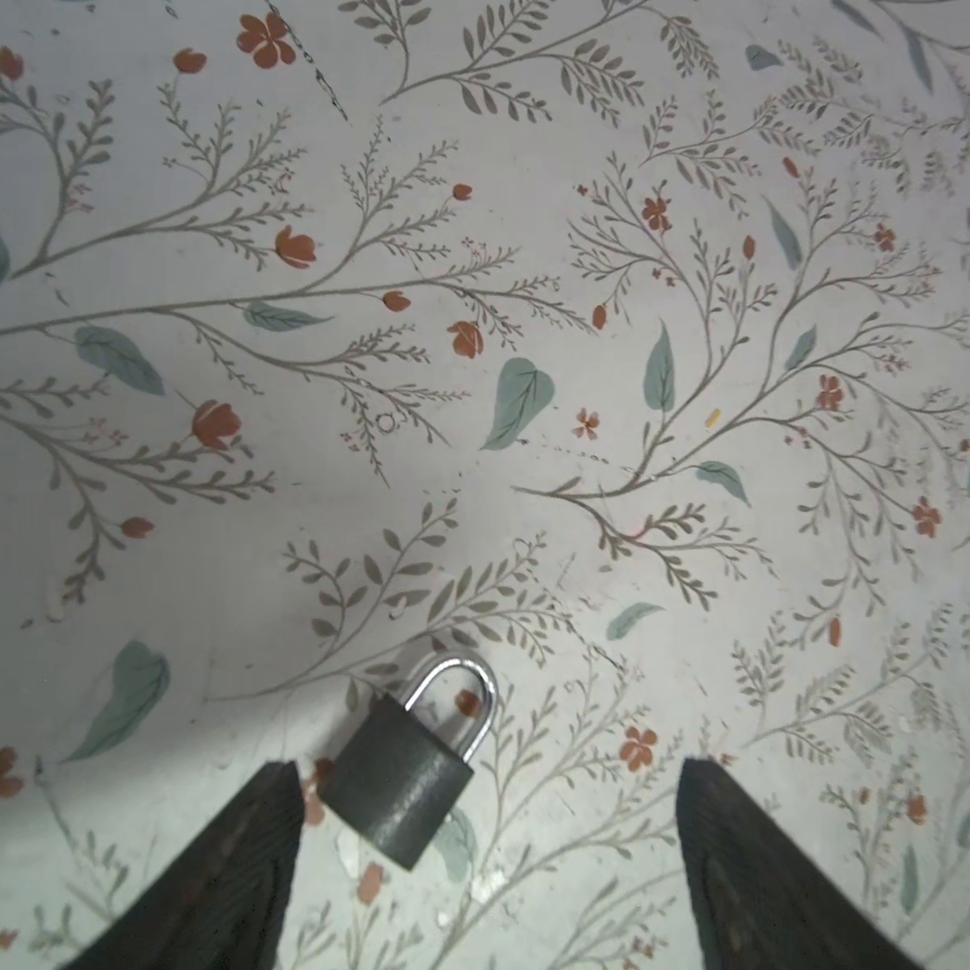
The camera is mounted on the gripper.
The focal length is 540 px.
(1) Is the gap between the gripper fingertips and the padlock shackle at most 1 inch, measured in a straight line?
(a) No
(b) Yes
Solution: a
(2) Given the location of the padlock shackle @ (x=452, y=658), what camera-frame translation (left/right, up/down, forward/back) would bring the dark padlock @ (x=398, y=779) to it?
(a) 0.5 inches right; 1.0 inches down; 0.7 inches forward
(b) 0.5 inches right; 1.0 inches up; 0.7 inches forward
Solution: b
